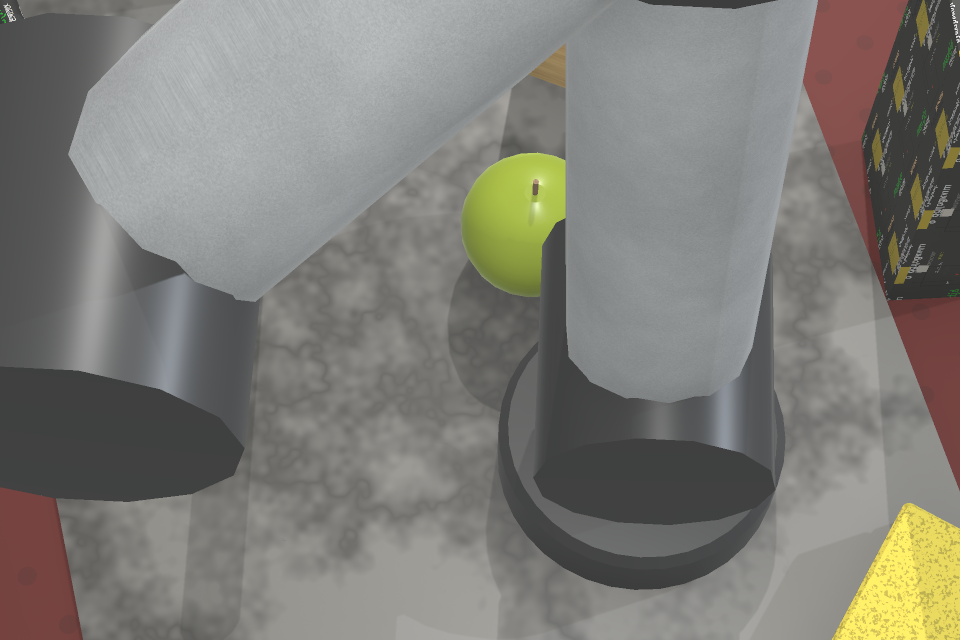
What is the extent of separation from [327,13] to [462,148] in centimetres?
49.5

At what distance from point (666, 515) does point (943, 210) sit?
177mm

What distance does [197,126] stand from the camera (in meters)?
0.520

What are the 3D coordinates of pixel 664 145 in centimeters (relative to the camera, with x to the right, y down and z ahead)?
(5.3, -5.1, 61.6)

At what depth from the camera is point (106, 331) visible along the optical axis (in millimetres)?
518

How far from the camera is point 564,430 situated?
0.799 metres

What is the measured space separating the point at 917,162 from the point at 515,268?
177 millimetres

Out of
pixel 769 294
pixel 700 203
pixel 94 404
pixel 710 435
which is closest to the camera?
pixel 94 404

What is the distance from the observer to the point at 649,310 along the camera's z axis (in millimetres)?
717

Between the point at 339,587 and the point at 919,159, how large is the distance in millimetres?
305

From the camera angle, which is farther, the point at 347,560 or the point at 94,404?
the point at 347,560

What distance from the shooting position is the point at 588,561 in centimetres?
88.5

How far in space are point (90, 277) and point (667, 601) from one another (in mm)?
442

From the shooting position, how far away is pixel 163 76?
52.5 cm

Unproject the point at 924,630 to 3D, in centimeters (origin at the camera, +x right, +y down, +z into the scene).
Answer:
(18.3, 12.8, 87.6)

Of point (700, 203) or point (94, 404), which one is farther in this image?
point (700, 203)

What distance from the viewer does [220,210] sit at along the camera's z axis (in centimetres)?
52.7

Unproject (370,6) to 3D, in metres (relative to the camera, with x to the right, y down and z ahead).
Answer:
(-0.026, -0.074, 0.503)

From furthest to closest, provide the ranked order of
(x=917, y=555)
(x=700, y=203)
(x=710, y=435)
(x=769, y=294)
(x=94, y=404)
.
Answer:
(x=917, y=555)
(x=769, y=294)
(x=710, y=435)
(x=700, y=203)
(x=94, y=404)

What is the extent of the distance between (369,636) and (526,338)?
154mm

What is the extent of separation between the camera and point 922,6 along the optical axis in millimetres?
876

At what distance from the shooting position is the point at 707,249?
0.677 meters
